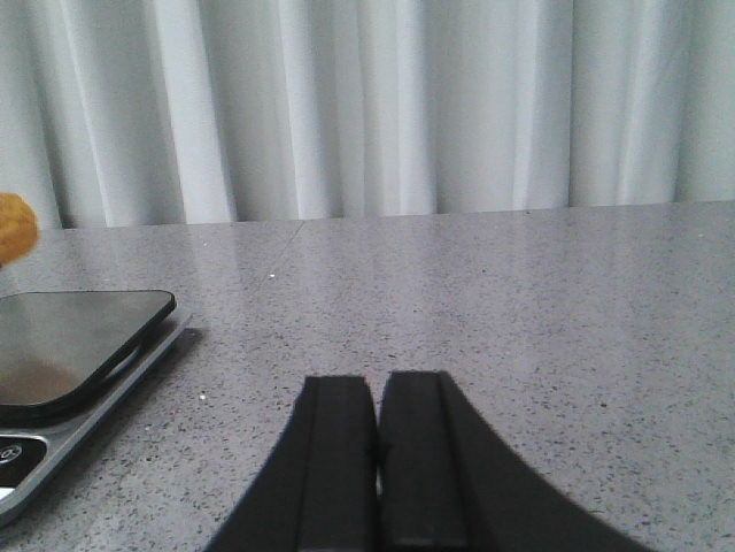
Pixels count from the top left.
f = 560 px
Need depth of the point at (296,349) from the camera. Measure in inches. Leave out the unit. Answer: 15.1
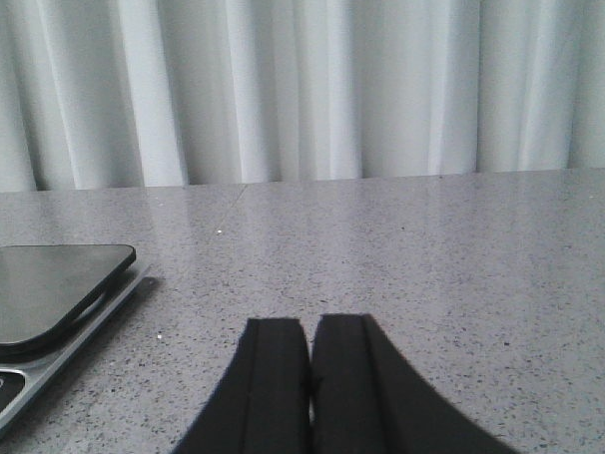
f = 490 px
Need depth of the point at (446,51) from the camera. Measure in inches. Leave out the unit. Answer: 25.3
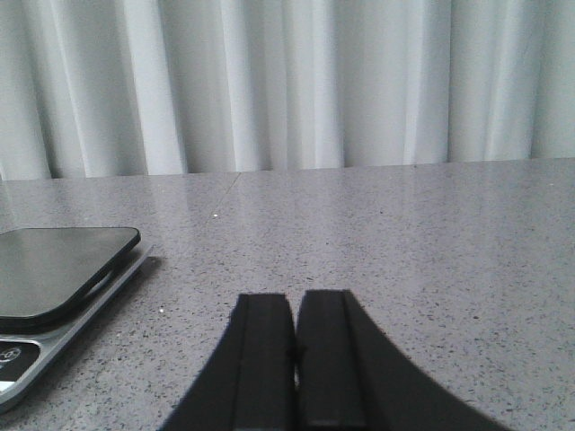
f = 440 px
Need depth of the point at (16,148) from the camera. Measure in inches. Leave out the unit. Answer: 29.9
